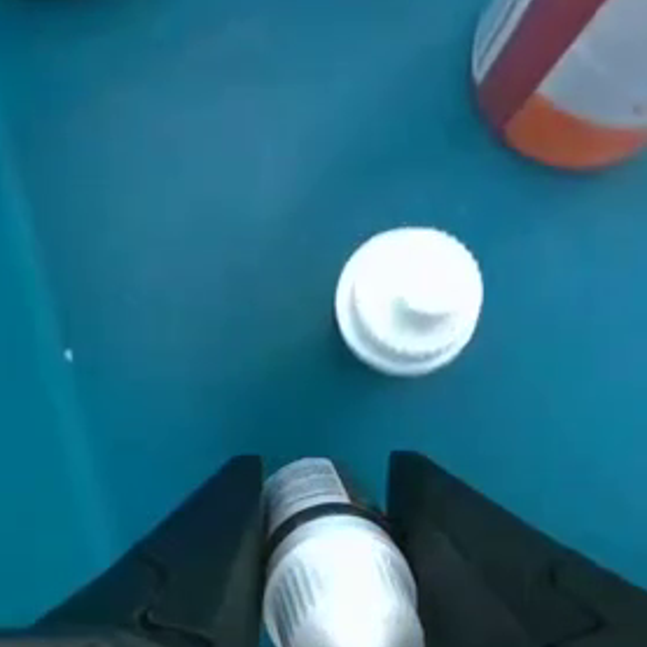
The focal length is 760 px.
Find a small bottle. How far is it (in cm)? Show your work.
Position in the image: (339, 585)
Edge pixels: (270, 633), (404, 556)
Size in pixels = √((404 - 270)² + (633 - 556)²) = 155 px
True size ≈ 1.7 cm
Distance = focal length · true size / size in pixels = 760 · 1.7 / 155 = 8.3 cm
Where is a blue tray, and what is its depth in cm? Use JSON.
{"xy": [43, 190], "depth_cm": 13.0}
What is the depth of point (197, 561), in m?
0.072
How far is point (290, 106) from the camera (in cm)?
13.0
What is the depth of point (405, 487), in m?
0.095
